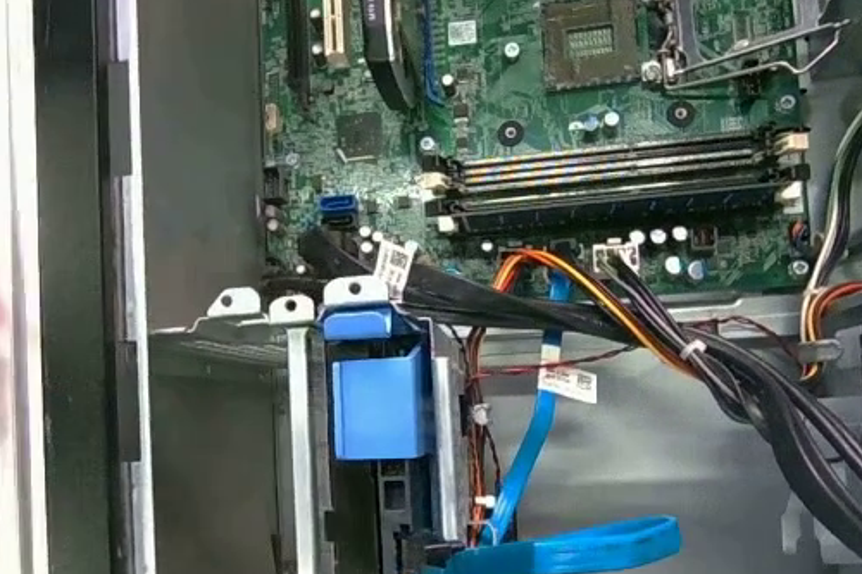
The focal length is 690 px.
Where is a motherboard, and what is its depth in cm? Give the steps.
Position in the image: (466, 109)
Opposite edges: (264, 128), (804, 128)
Span in pixels = 804 - 264 = 540 px
True span ≈ 24.4 cm
Depth = focal length · true span / span in pixels = 690 · 24.4 / 540 = 31.2 cm
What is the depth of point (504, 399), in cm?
33.3
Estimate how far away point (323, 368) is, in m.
0.19
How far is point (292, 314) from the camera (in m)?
0.18
